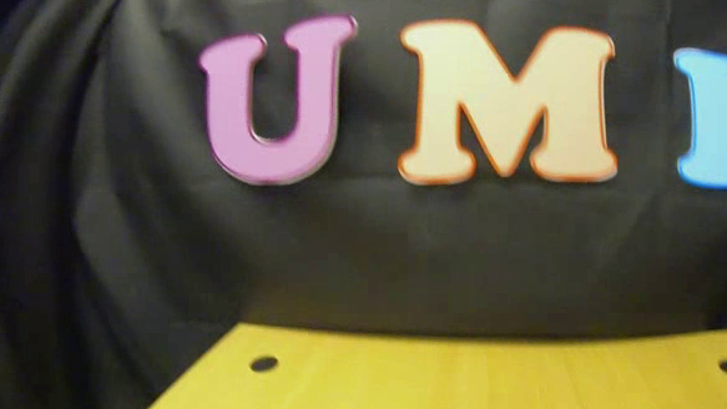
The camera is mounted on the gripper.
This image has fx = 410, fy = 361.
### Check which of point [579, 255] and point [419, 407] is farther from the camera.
Ranking point [579, 255] and point [419, 407] by depth, the farther comes out as point [579, 255].

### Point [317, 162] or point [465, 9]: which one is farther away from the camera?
Given point [317, 162] and point [465, 9], the farther one from the lens is point [317, 162].

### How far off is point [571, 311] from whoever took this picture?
Point [571, 311] is at a depth of 58 cm.

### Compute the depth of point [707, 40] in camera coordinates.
In camera coordinates, point [707, 40] has a depth of 43 cm.

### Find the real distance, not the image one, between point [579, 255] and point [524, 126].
The 3D distance between point [579, 255] and point [524, 126] comes to 25 cm.

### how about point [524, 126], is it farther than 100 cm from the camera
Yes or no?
no

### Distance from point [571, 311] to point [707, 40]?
Taking depth into account, point [707, 40] and point [571, 311] are 61 cm apart.

